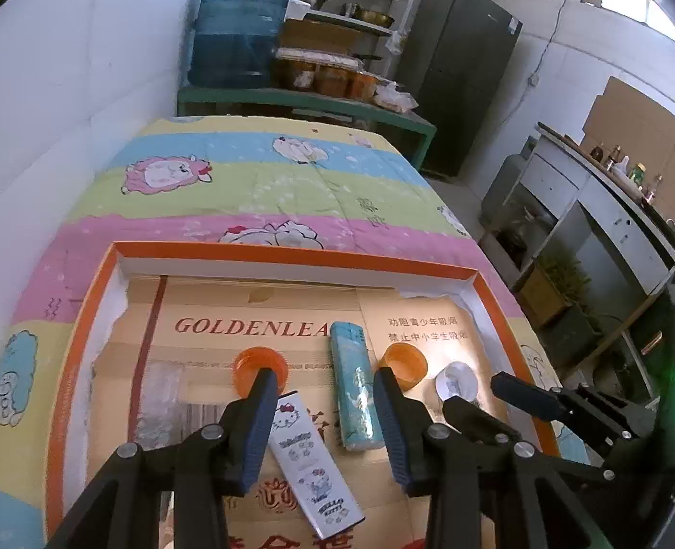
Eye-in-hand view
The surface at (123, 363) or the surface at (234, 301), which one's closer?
surface at (123, 363)

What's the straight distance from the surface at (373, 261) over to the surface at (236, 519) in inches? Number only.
7.5

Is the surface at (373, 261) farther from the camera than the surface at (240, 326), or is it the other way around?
surface at (373, 261)

